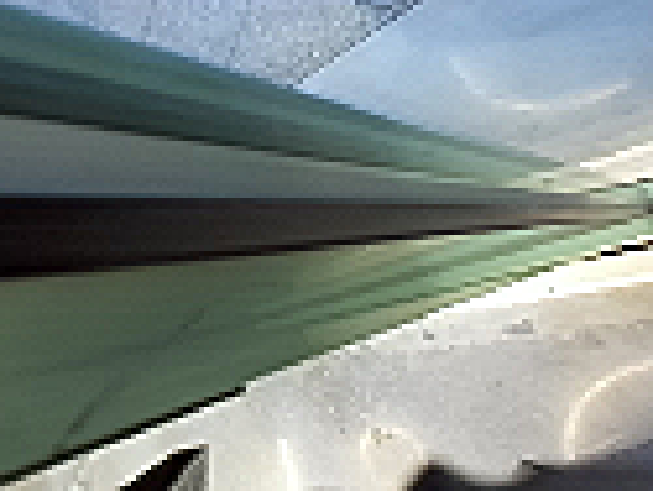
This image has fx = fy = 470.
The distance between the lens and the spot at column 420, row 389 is 1105 millimetres.
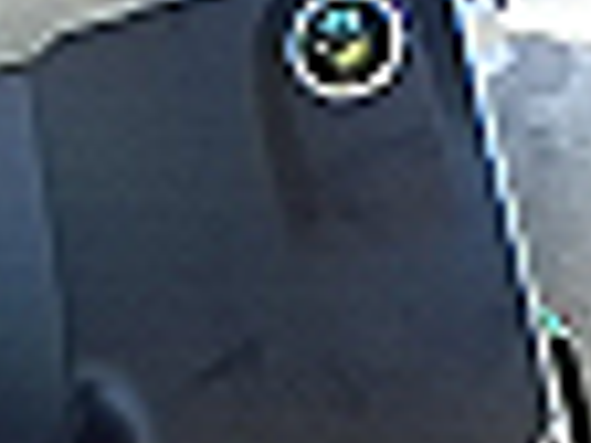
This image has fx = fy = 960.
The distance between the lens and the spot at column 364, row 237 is 452 millimetres.
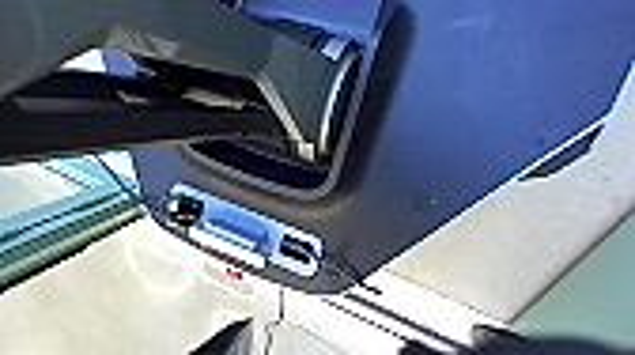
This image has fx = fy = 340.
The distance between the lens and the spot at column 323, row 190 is 382 millimetres.
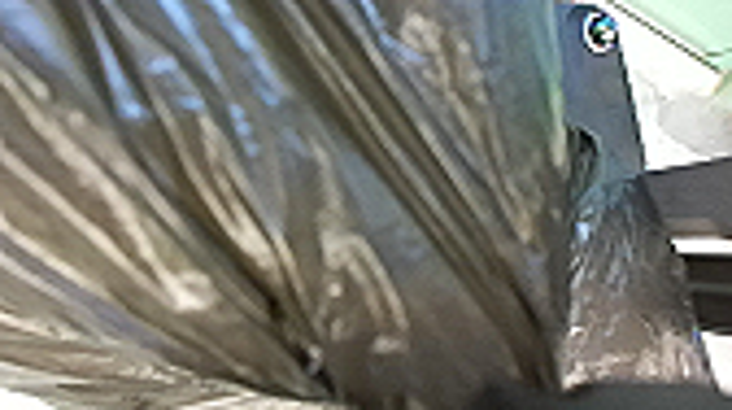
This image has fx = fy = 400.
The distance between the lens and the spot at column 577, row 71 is 524 millimetres.
